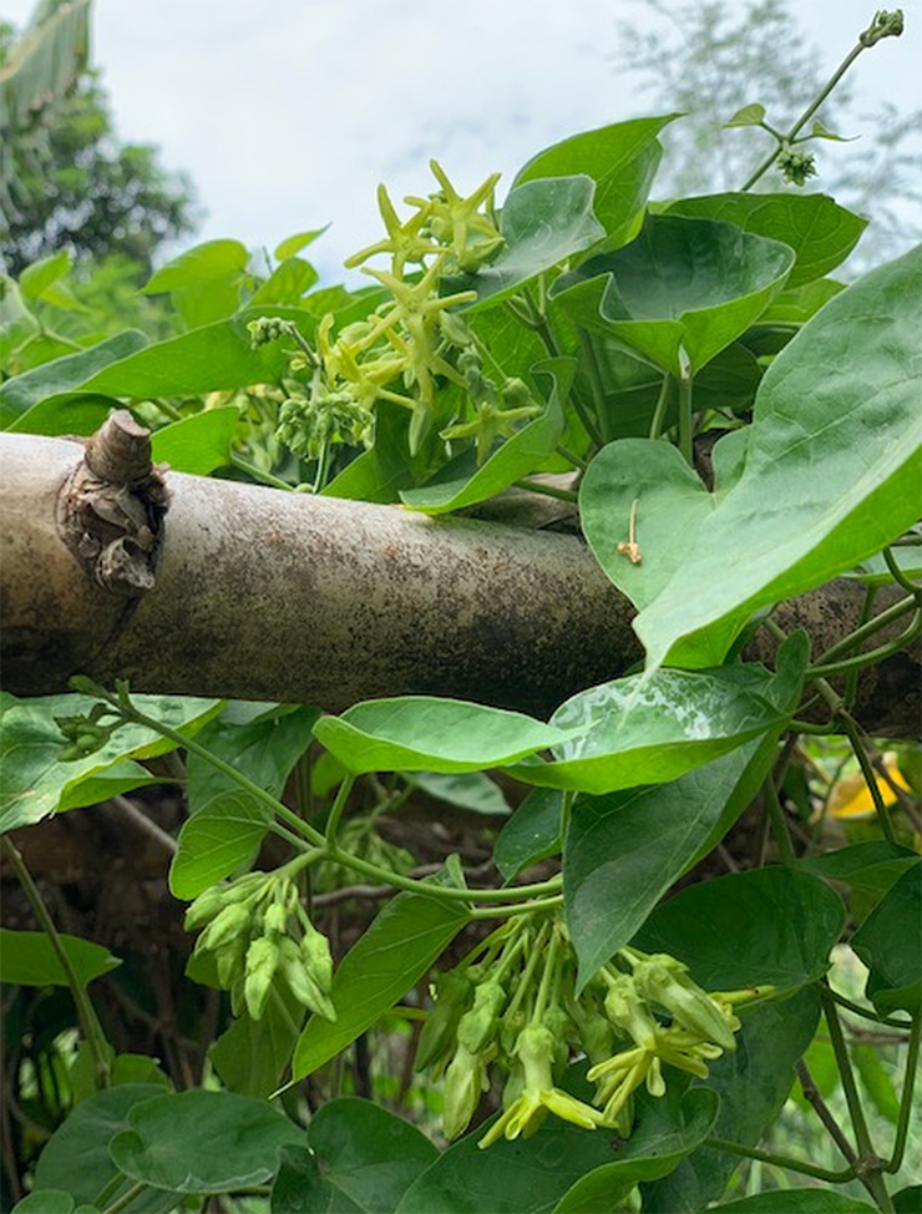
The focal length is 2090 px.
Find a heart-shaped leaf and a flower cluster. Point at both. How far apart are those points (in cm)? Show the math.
Heart-shaped leaf: pixel (654, 728), depth ≈ 43.2 cm
Flower cluster: pixel (566, 1025), depth ≈ 48.4 cm
Difference across the image ≈ 7.3 cm
Depth difference = 48.4 − 43.2 = 5.2 cm
Straight-line distance = √(difference across the image² + depth difference²) = √(7.3² + 5.2²) = 9.0 cm
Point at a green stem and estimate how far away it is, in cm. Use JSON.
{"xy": [805, 115], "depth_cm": 60.3}
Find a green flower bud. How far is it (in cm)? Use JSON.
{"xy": [442, 1021], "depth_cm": 50.4}
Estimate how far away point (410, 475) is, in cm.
57.0
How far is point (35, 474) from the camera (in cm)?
45.0
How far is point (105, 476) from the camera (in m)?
0.443
